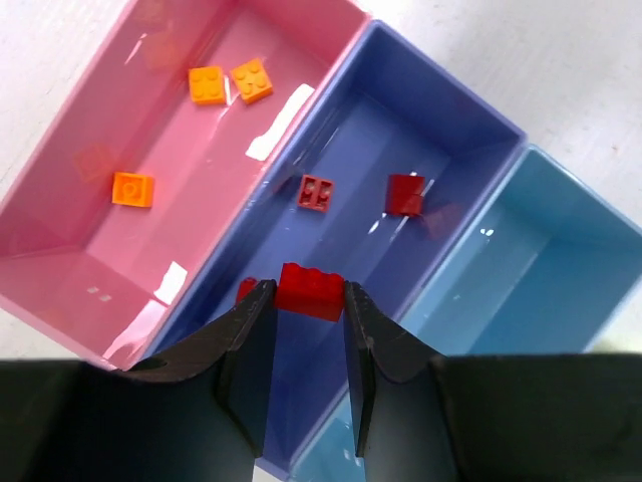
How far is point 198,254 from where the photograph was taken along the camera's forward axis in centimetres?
21.5

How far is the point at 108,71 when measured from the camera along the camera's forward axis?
14.7 centimetres

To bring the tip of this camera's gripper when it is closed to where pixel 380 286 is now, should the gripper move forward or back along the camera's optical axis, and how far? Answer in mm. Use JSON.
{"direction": "forward", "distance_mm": 44}

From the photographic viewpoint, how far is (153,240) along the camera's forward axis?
21.3 centimetres

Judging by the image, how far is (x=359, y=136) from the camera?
0.697ft

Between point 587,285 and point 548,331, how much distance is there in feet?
0.090

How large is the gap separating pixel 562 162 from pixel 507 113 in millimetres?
43

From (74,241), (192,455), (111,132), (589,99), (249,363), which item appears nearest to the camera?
(192,455)

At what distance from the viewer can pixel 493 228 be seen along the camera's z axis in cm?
22.3

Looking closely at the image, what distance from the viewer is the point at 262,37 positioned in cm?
20.4

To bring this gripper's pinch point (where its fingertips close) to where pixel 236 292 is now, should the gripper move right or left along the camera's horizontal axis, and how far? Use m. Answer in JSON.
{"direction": "left", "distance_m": 0.043}

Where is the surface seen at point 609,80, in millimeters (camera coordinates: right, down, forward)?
(163, -95, 222)

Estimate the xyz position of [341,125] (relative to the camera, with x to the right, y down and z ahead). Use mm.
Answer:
(9, -65, 211)

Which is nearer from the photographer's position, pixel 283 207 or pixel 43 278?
pixel 43 278

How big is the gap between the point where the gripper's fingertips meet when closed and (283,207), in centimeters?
7.6

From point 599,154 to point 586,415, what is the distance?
0.249 metres

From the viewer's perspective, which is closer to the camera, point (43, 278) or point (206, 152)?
point (43, 278)

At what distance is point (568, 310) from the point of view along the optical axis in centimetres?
18.0

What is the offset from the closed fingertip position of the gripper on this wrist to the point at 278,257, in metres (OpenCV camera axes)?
(-0.019, -0.010, 0.068)

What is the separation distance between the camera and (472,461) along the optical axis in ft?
0.097

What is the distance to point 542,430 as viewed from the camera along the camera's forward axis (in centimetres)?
3.0

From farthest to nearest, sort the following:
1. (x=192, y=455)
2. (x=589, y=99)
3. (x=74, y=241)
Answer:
(x=589, y=99) → (x=74, y=241) → (x=192, y=455)

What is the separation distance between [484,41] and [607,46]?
7.2 centimetres

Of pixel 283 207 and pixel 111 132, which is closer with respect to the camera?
pixel 111 132

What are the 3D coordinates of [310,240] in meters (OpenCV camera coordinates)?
(-0.007, -0.003, 0.217)

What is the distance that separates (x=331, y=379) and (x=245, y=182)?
11.1cm

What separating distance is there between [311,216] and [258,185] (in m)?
0.072
